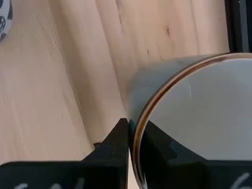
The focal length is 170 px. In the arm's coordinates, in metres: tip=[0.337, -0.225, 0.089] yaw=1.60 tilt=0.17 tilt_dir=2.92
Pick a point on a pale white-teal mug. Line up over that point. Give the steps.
Pale white-teal mug: pixel (199, 111)
Going straight down, the gripper lands at: (124, 97)
Gap right in the picture ≈ 0.049 m
Gap up in the picture ≈ 0.005 m, after correcting for the viewing angle (in raw pixels, the point is below the landing spot)
Picture right, in the arm's axes = (cos(yaw), sin(yaw)) = (cos(1.60), sin(1.60)) = (-0.029, 1.000)
Picture up, in the arm's axes = (-sin(yaw), cos(yaw)) = (-1.000, -0.029)
Move = gap right * picture right + gap up * picture up = 0.049 * (-0.029, 1.000) + 0.005 * (-1.000, -0.029) = (-0.006, 0.049) m
Target = tip + move = (0.337, -0.225) + (-0.006, 0.049) = (0.331, -0.176) m
Length of the move = sqrt((-0.006)^2 + 0.049^2) = 0.049 m
Lined up before the move (within 0.02 m)? 0.049 >= 0.02, so no
